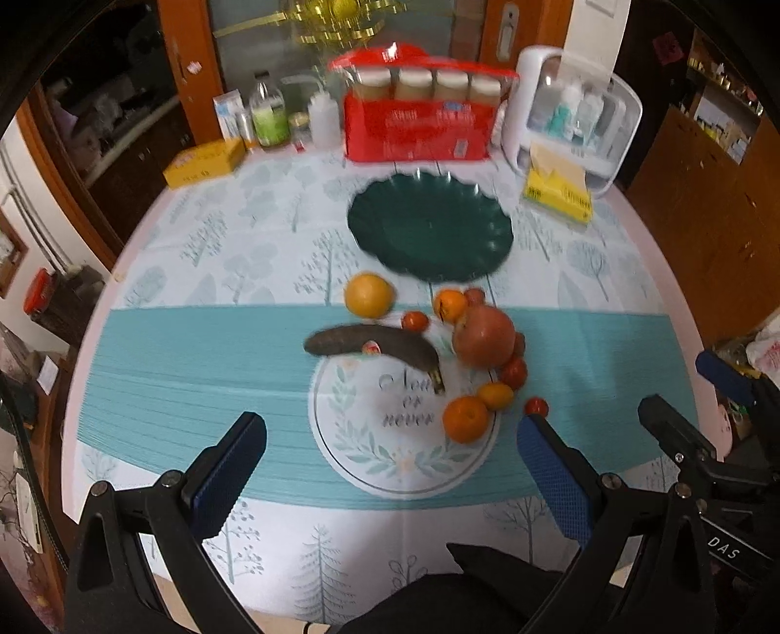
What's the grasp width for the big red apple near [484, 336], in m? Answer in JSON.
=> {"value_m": 0.064}
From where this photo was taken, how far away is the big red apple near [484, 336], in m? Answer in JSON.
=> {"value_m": 0.280}
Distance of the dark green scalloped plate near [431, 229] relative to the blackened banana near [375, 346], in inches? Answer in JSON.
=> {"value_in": 8.4}
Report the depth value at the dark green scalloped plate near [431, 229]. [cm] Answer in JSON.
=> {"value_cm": 41.9}
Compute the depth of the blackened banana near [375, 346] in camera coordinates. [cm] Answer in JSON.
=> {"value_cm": 30.6}
